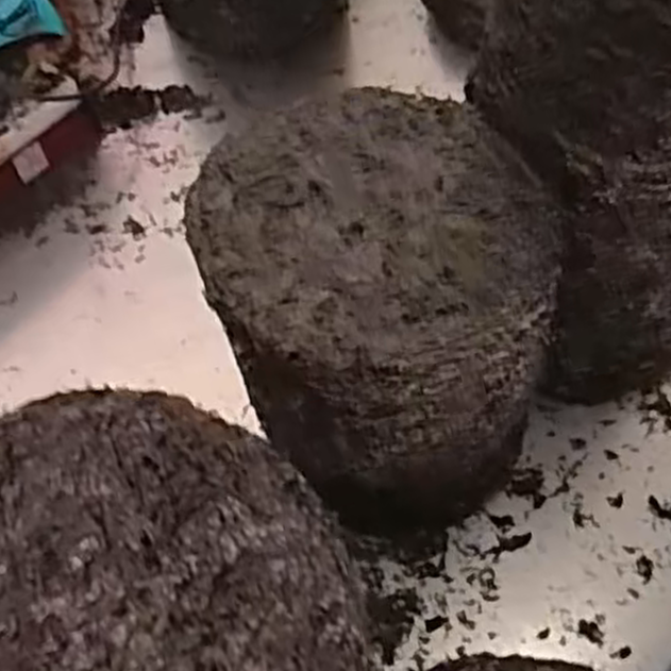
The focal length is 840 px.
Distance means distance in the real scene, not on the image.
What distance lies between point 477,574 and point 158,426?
1.125 ft

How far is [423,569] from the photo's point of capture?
0.609m

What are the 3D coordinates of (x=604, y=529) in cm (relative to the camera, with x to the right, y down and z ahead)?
(20.7, 14.9, 62.0)

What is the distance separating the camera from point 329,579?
382 millimetres

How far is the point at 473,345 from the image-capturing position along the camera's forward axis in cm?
42.9

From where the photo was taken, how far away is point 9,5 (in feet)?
2.508

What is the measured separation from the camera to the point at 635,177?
504 mm

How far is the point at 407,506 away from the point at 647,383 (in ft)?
0.766

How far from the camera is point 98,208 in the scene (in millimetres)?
816

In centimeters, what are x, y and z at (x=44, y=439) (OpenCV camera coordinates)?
(-10.2, 3.8, 31.1)

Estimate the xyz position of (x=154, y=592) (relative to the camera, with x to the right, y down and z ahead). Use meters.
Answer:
(-0.069, 0.100, 0.330)

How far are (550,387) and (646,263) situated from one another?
0.489 ft

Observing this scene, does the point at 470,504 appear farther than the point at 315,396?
Yes

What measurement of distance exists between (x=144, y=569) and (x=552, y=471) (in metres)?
0.400

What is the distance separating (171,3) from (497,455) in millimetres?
632

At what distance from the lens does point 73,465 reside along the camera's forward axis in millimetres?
317

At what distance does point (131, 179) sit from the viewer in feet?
2.763

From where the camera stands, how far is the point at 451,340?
1.389ft

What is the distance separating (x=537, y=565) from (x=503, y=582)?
0.096ft
